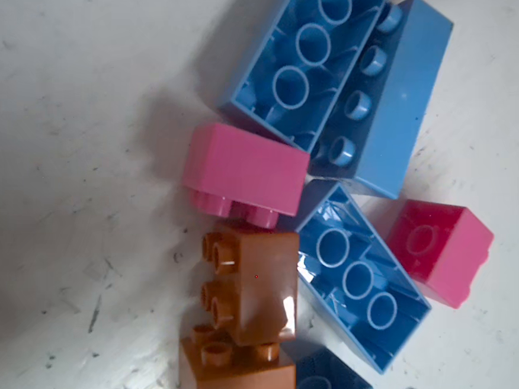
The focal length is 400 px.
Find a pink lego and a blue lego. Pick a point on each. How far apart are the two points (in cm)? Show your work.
Pink lego: pixel (438, 241), depth: about 15.1 cm
Blue lego: pixel (367, 140), depth: about 13.2 cm
Difference in the image plane: about 4.7 cm
Depth difference = 15.1 - 13.2 = 1.9 cm
Total distance = sqrt(difference in the image plane^2 + depth difference^2) = sqrt(4.7^2 + 1.9^2) = 5.1 cm
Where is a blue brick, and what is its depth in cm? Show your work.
Position in the image: (364, 291)
Edge pixels: (314, 300), (387, 247)
Size in pixels = sqrt((387 - 314)^2 + (300 - 247)^2) = 90 px
Physical size: about 3.4 cm
Distance from the camera = focal length * physical size / size in pixels = 400 * 3.4 / 90 = 15.1 cm
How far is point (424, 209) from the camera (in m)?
0.166
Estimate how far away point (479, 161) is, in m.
0.193
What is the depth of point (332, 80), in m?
0.140
